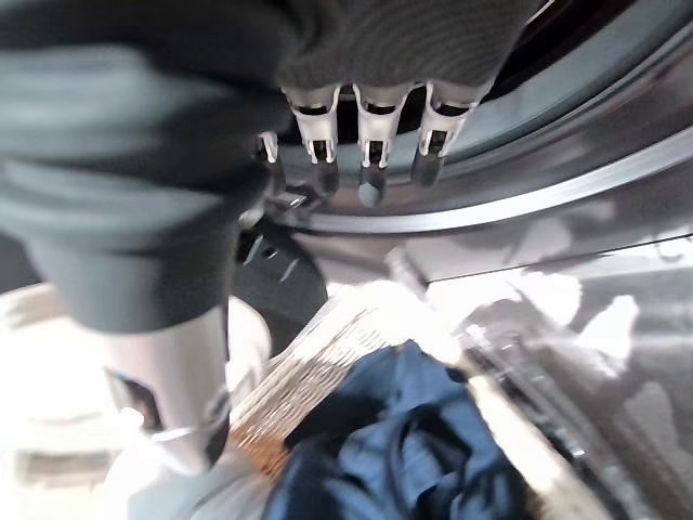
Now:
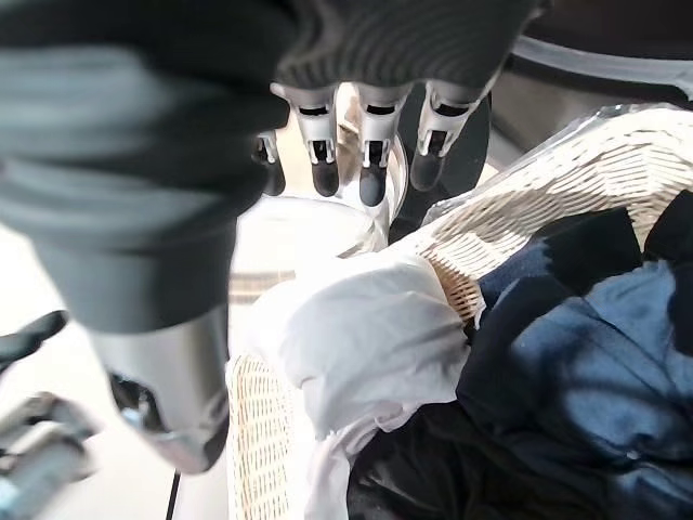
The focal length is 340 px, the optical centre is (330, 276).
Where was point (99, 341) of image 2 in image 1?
on the gripper
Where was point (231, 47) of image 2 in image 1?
on the gripper
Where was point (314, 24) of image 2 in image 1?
on the gripper
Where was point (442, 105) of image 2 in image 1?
on the gripper
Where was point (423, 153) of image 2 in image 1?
on the gripper
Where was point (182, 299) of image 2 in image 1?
on the gripper
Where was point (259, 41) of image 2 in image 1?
on the gripper
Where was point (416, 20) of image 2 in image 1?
on the gripper
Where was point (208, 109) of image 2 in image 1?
on the gripper
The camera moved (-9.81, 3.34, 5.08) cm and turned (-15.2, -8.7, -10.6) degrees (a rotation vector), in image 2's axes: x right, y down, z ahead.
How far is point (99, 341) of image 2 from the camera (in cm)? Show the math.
Same point in image 1: it moves with the camera, so can't triangulate
Estimated depth ≈ 6.3 cm
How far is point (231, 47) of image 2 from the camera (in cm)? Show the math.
Same point in image 1: it moves with the camera, so can't triangulate
Estimated depth ≈ 4.7 cm
